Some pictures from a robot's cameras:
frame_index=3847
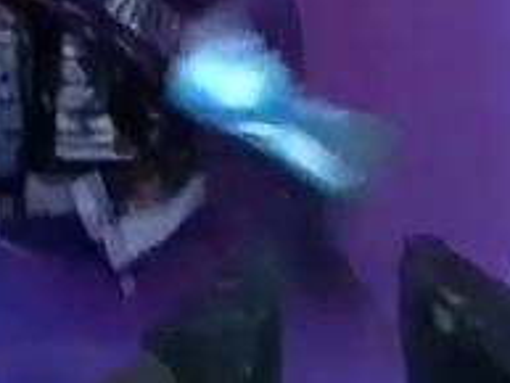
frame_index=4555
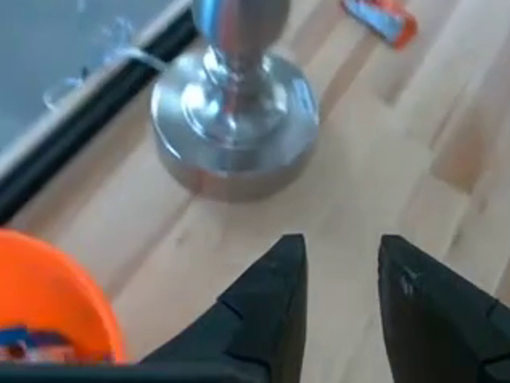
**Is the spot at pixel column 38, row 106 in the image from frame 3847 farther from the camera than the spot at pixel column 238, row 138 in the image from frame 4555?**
no

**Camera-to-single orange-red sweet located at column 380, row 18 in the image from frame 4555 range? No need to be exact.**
about 486 mm

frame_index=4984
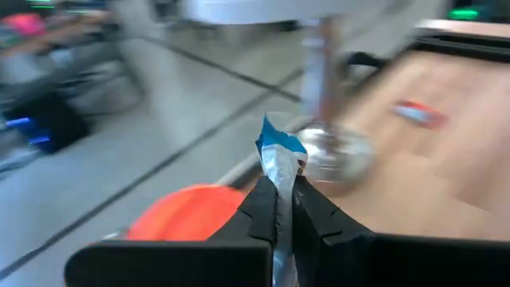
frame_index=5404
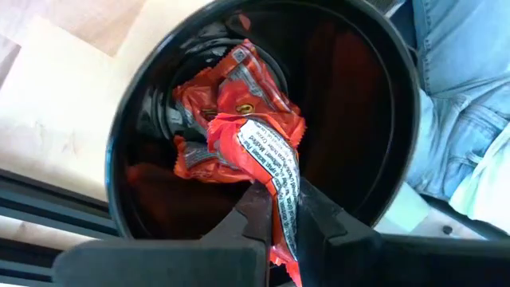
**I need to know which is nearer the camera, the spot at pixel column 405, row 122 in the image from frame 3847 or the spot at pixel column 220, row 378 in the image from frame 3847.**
the spot at pixel column 220, row 378 in the image from frame 3847

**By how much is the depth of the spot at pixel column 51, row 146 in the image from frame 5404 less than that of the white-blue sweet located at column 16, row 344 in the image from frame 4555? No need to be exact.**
111 mm

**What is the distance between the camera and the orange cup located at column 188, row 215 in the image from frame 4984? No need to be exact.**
about 319 mm

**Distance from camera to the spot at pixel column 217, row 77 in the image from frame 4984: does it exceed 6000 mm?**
no

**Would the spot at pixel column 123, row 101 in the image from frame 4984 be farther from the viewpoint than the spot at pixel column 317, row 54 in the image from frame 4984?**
yes

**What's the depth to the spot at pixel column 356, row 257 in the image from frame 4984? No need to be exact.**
about 43 mm

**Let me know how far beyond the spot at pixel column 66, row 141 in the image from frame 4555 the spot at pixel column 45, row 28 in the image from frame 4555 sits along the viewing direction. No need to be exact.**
about 1276 mm

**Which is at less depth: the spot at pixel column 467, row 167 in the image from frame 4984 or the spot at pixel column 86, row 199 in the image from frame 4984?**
the spot at pixel column 467, row 167 in the image from frame 4984

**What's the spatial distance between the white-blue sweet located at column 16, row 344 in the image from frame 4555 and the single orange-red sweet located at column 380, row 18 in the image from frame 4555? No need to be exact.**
about 400 mm

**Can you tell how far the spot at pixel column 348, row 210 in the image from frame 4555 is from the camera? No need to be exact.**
about 397 mm

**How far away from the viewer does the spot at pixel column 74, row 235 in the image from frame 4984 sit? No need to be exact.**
about 1634 mm

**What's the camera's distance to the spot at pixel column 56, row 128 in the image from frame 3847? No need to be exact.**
about 198 mm

